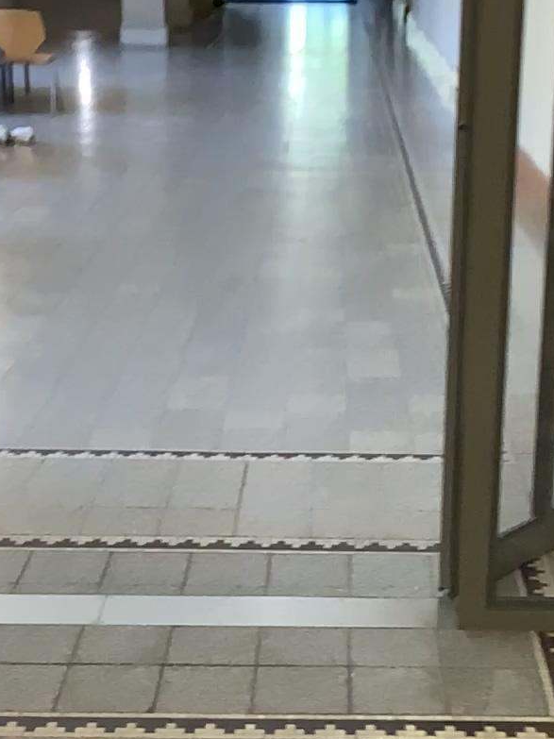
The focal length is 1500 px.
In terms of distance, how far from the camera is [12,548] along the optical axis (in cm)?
378

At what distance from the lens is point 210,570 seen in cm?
366

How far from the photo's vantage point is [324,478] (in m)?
4.27

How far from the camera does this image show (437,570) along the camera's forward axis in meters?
3.51

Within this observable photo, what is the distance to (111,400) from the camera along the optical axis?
484 centimetres

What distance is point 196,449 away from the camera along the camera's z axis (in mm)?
4480
